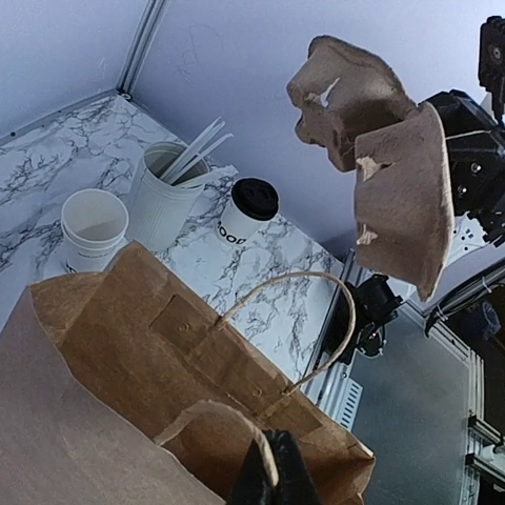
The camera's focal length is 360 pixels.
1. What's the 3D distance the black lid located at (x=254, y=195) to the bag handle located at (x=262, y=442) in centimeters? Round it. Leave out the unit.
54
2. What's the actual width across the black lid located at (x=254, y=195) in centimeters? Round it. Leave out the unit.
9
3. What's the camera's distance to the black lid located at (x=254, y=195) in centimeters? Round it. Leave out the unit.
60
